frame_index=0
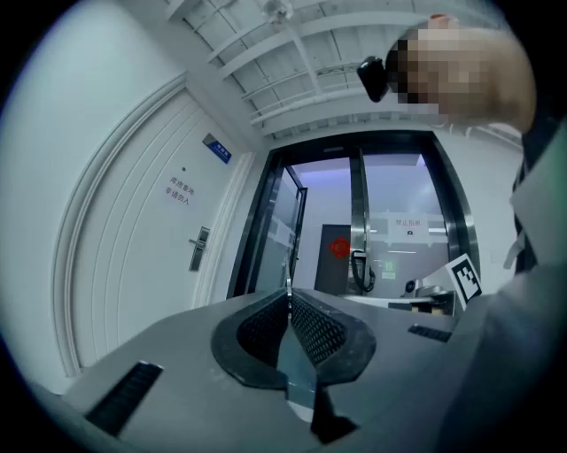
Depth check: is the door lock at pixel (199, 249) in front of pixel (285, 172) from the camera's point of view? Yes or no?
yes
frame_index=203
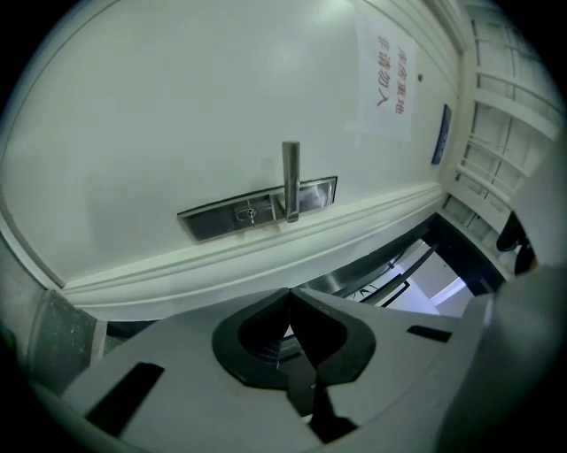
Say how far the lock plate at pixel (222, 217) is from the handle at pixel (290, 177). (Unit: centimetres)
15 cm
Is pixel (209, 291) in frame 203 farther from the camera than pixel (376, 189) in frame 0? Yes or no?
no
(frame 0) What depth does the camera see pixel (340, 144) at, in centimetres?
132 cm
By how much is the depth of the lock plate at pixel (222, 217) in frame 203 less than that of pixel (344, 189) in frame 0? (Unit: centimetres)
358 cm
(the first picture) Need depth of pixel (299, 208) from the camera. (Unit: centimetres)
202 cm
